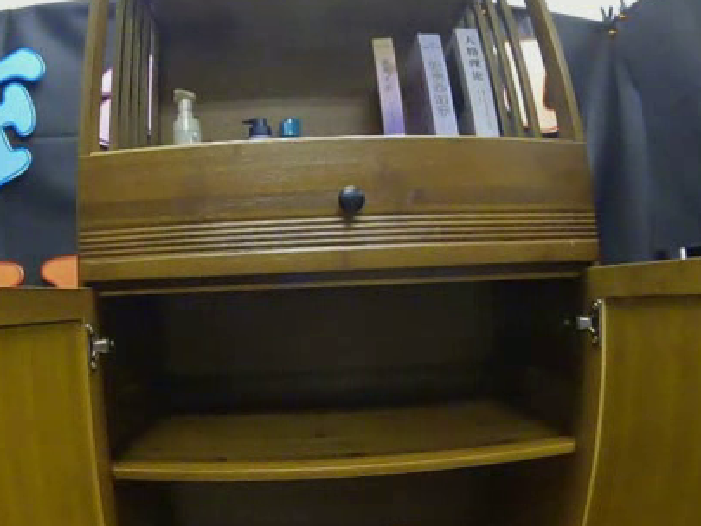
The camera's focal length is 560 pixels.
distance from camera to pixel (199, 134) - 83.9 centimeters.
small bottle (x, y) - (184, 116)
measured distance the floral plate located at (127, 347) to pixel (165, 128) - Floral plate not visible.
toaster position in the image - Toaster not visible.
